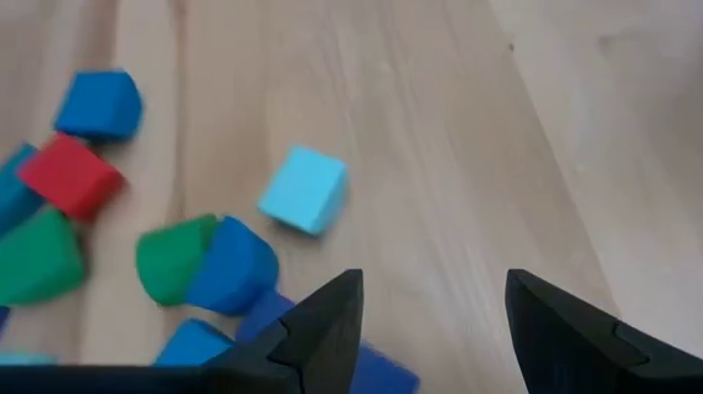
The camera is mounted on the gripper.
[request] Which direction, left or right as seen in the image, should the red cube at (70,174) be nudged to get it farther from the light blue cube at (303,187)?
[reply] Left.
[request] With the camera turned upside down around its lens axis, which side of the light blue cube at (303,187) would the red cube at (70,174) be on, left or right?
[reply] Right.
